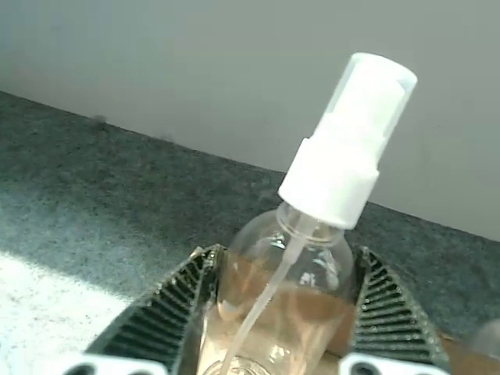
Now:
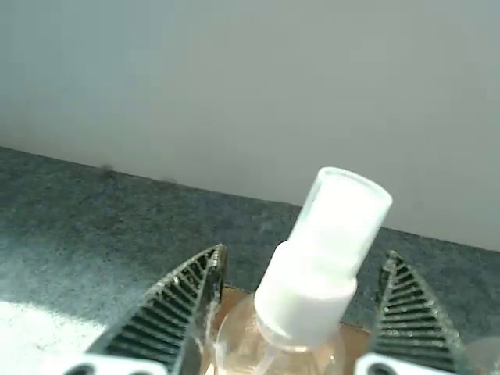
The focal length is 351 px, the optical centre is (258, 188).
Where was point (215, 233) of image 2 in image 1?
[211, 197]
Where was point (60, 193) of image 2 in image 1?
[47, 140]
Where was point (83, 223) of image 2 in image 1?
[71, 173]
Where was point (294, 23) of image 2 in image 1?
out of view
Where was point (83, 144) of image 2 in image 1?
[76, 91]
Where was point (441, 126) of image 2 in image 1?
[463, 103]
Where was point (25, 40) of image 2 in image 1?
out of view
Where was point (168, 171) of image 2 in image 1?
[165, 129]
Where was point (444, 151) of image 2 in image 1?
[461, 132]
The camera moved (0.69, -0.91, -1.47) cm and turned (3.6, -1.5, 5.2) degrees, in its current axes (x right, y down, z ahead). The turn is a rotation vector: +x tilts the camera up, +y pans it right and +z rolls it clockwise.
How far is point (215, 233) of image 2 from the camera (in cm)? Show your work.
Match in image 1: (211, 197)
Lens distortion: small
Without the rotation = (211, 197) rotated by (-3.6, 1.5, -5.2) degrees = (222, 223)
Shift in y = 223 - 233 = -10 px
Pixels from centre = 223 - 188 = 35 px
Depth = (focal length · move down - pixels from centre · move ahead) / shift = (351 · (-0.91) - 35 · (-1.47)) / (-10) = (-319.41 - (-51.45)) / (-10) = -267.96 / (-10) = 26.8 cm
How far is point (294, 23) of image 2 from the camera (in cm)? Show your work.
Match in image 1: out of view, so can't triangulate
Depth by eye ≈ 21.5 cm
